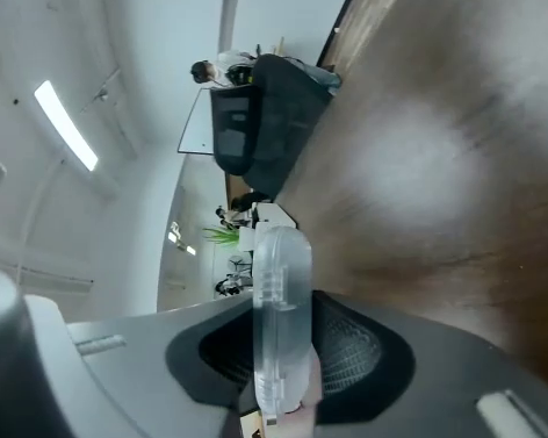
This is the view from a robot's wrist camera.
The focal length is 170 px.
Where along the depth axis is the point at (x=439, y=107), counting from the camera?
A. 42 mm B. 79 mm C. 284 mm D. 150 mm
B
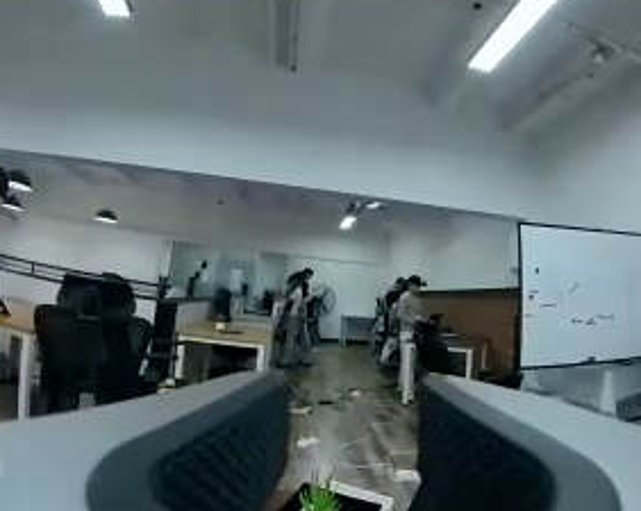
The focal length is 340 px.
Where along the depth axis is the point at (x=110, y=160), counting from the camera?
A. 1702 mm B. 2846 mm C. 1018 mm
B
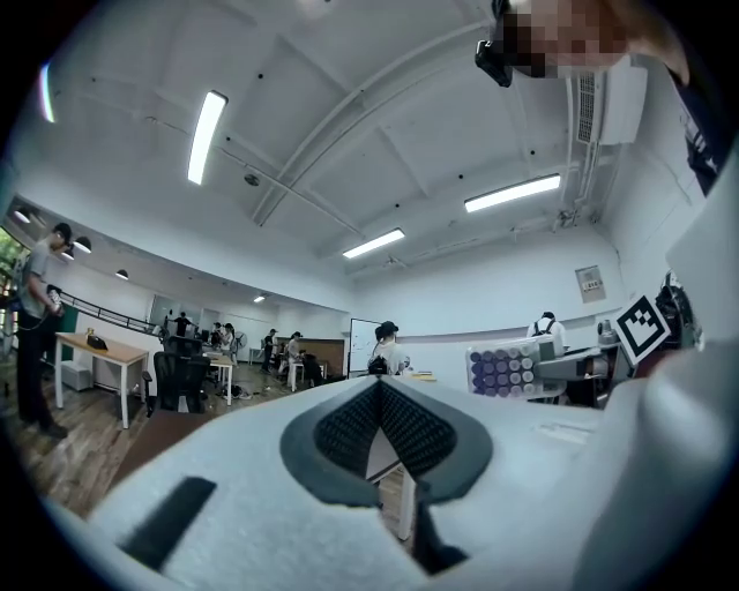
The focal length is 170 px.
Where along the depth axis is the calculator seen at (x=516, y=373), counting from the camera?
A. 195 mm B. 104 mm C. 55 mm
A
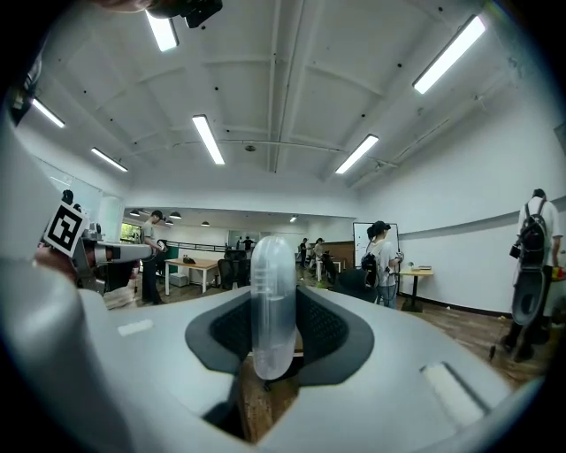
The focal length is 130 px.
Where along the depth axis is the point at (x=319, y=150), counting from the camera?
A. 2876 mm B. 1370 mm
A
